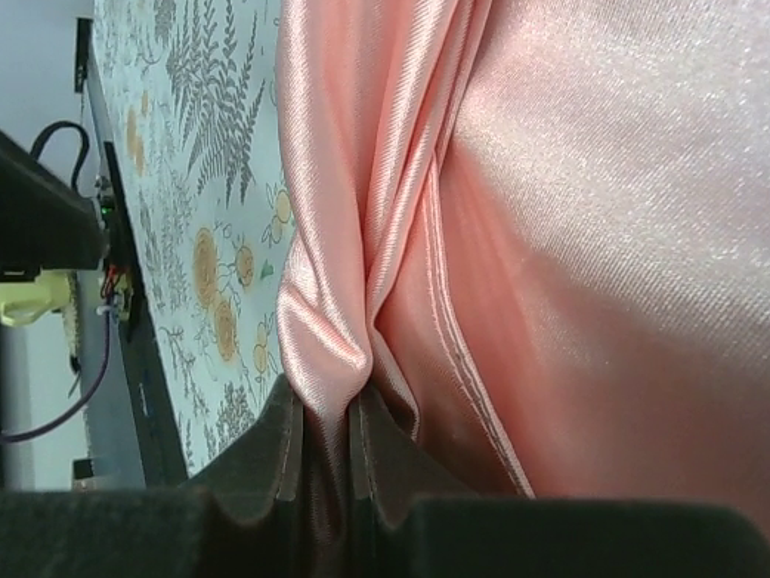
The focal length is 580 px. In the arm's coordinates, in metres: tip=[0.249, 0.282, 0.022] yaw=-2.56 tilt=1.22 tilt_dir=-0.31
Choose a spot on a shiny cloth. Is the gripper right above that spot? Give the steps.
Shiny cloth: pixel (546, 151)
Where the gripper would land: (372, 383)
Gap right in the image ≈ 0.057 m
Gap up in the image ≈ 0.050 m
Image right, in the arm's axes = (cos(yaw), sin(yaw)) = (cos(-2.56), sin(-2.56)) = (-0.836, -0.549)
Image up, in the arm's axes = (-sin(yaw), cos(yaw)) = (0.549, -0.836)
Move = gap right * image right + gap up * image up = 0.057 * (-0.836, -0.549) + 0.050 * (0.549, -0.836) = (-0.020, -0.073) m
Target = tip + move = (0.249, 0.282) + (-0.020, -0.073) = (0.229, 0.209) m
Length of the move = sqrt((-0.020)^2 + (-0.073)^2) = 0.076 m
Lined up (within 0.02 m)? 0.076 >= 0.02, so no
